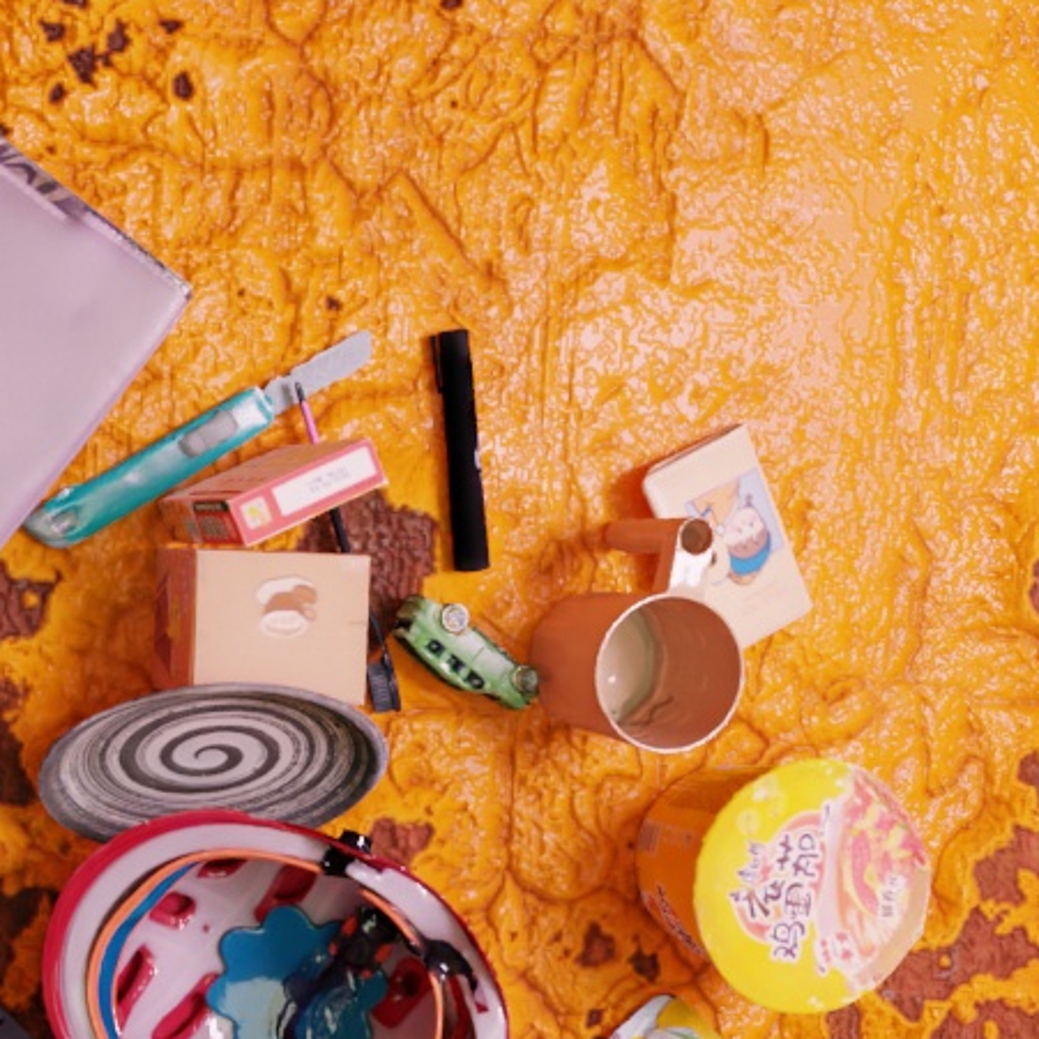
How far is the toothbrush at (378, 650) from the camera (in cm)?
114.3
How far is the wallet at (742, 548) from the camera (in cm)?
118.6
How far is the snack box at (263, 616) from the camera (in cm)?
109.9
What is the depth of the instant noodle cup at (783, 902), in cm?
117.4
